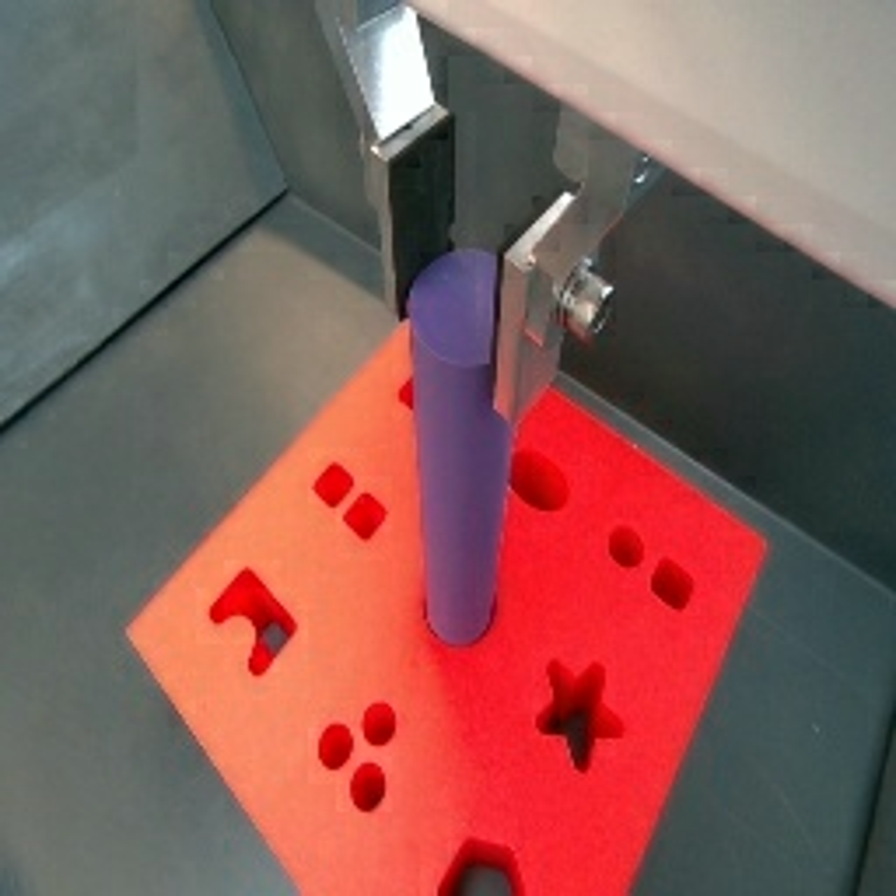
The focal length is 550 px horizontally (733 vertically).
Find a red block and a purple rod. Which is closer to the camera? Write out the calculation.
Red block: at (372, 754), depth ~ 23.3 cm
Purple rod: at (463, 439), depth ~ 15.8 cm
Comparison: 15.8 < 23.3
Closer: purple rod
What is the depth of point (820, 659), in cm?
29.4
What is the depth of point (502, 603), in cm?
26.3
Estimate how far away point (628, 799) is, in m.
0.222
